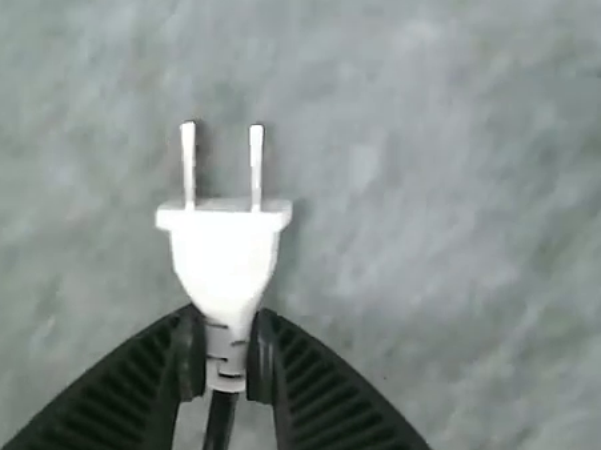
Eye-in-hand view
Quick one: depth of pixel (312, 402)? Close to 10.0 centimetres.
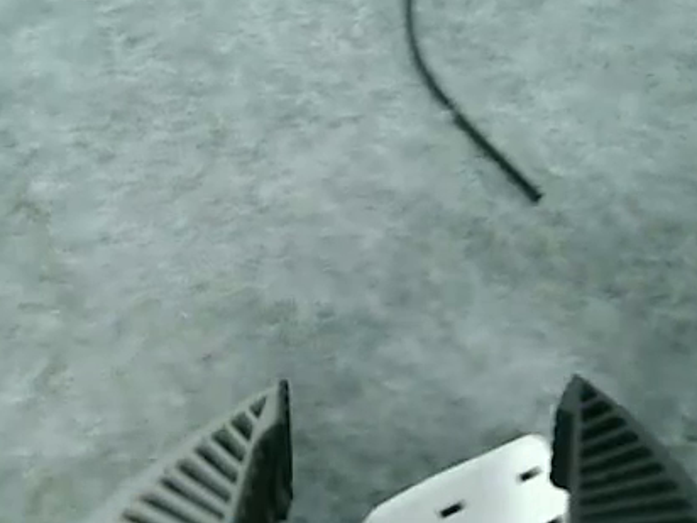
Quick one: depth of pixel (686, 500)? Close to 9.5 centimetres.
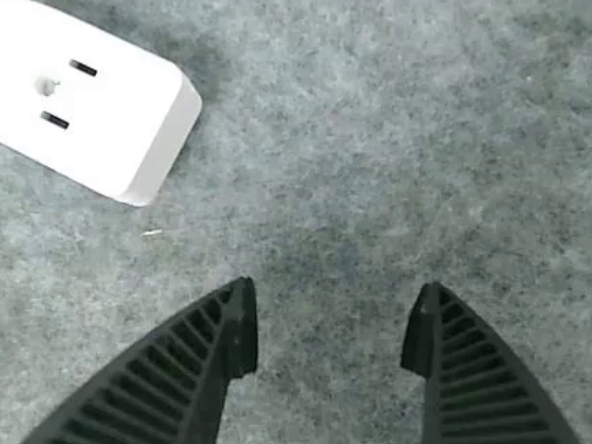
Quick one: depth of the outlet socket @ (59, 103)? Close to 13.0 centimetres.
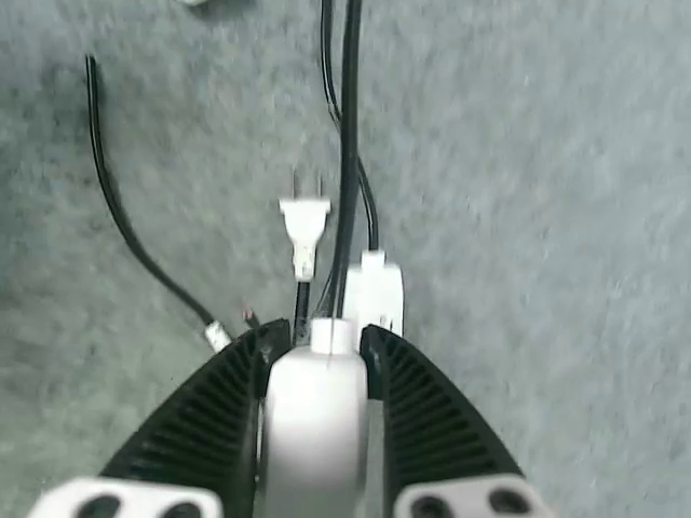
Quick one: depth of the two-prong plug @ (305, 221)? Close to 24.2 centimetres.
